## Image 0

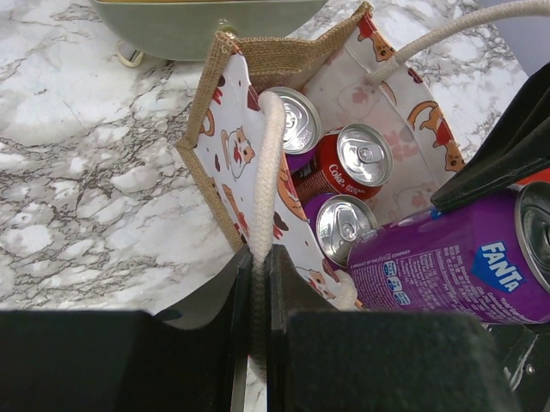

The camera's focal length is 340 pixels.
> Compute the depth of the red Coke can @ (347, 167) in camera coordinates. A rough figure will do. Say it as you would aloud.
twenty-five centimetres
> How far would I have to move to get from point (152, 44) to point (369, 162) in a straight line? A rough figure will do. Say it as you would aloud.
twenty-one centimetres
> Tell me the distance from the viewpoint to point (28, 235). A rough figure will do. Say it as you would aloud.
twenty-six centimetres
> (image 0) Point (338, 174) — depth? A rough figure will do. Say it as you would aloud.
twenty-six centimetres
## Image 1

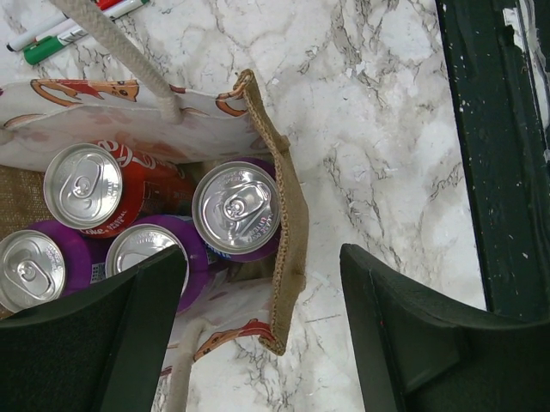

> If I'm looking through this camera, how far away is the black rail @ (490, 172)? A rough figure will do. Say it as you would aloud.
twenty-nine centimetres
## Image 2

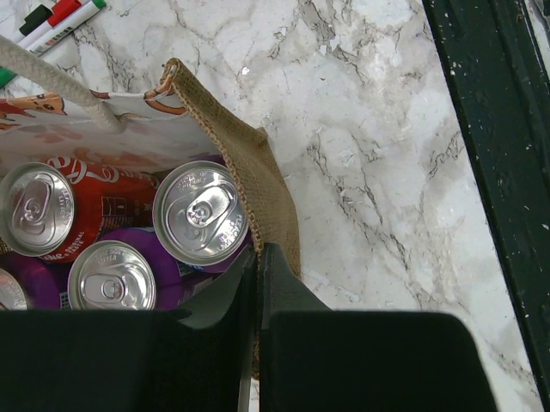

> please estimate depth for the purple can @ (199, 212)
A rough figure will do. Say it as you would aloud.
seventeen centimetres
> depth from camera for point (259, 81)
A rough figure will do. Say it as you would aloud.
twenty-nine centimetres
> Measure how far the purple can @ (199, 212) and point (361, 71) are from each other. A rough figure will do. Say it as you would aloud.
eighteen centimetres
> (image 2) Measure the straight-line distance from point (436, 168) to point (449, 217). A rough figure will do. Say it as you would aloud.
four centimetres
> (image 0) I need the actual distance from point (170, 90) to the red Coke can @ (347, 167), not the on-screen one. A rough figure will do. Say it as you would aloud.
twenty centimetres
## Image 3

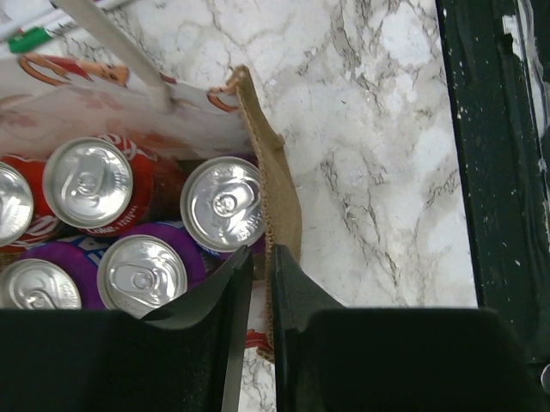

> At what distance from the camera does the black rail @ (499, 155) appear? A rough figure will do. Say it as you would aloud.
twenty-nine centimetres
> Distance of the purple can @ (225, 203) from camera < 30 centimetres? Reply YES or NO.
YES
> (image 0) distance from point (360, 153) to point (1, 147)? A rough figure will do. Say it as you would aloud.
twenty-nine centimetres
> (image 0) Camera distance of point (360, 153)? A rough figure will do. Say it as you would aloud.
twenty-six centimetres
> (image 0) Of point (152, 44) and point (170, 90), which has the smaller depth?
point (152, 44)
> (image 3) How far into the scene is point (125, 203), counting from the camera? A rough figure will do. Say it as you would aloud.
twenty centimetres
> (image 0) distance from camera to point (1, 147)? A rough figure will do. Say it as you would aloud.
twenty-seven centimetres
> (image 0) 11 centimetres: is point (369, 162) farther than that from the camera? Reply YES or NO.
YES
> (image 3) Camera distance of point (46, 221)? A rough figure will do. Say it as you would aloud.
twenty-one centimetres
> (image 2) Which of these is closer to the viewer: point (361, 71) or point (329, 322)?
point (329, 322)
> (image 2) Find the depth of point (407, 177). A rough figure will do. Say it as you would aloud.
twenty-six centimetres
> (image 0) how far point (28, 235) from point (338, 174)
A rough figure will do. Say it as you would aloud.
twenty-four centimetres
